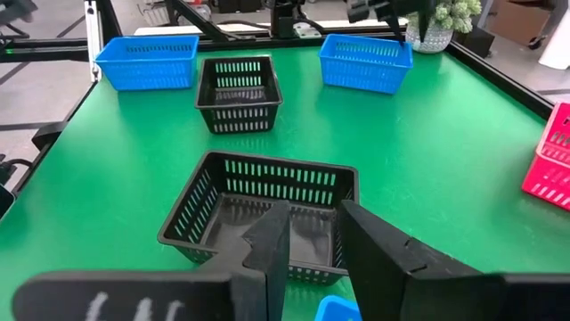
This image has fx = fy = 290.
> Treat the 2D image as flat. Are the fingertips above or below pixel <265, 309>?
Above
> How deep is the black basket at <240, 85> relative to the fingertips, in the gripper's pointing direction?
About 406mm
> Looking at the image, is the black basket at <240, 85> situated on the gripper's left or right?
Left
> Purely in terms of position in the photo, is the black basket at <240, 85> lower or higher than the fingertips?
Higher
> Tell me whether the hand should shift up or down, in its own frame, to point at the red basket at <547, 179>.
Down
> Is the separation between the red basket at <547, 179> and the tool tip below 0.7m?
Yep
